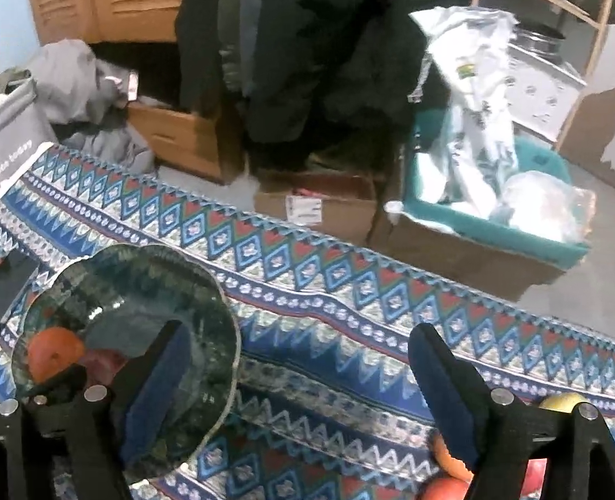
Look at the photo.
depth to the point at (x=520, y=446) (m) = 0.06
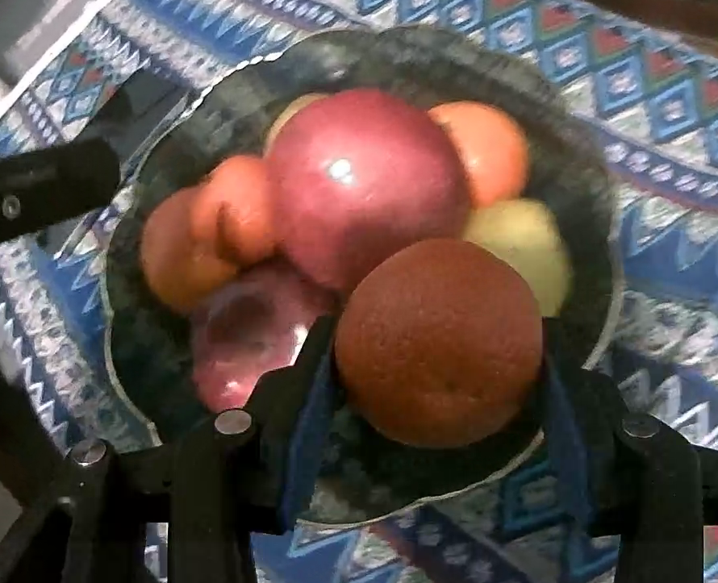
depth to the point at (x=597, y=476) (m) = 0.07
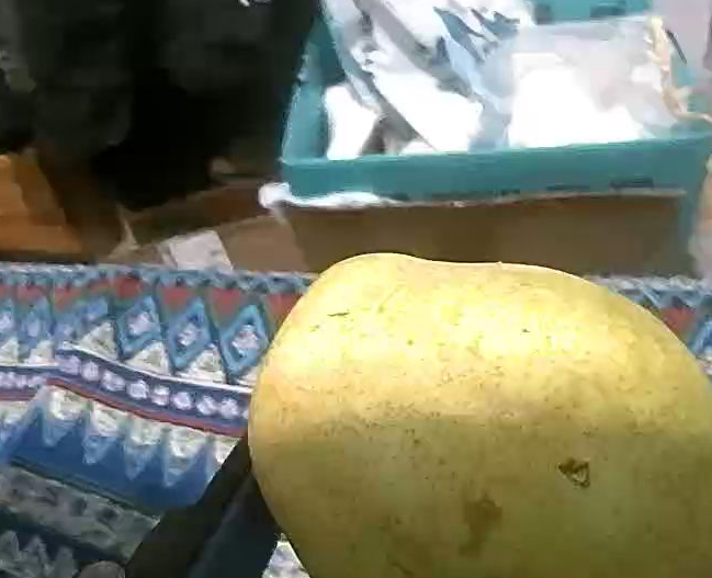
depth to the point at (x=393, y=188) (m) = 0.53
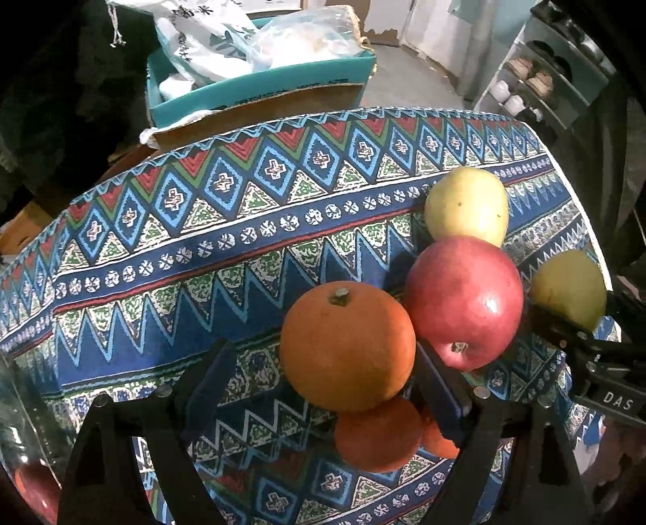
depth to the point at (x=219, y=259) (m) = 0.14
